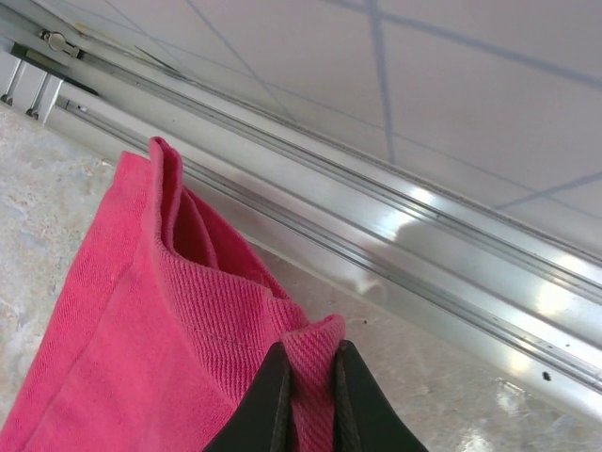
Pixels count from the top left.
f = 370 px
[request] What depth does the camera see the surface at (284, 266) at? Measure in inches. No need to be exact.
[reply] 8 in.
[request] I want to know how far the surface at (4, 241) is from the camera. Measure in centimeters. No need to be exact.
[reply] 25 cm.
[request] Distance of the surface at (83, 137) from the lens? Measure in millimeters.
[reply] 240 mm.
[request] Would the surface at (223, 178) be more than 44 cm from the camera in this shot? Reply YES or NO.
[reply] NO.
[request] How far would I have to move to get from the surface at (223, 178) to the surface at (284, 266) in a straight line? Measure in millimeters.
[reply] 64 mm.
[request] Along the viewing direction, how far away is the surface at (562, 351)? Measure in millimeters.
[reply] 166 mm.
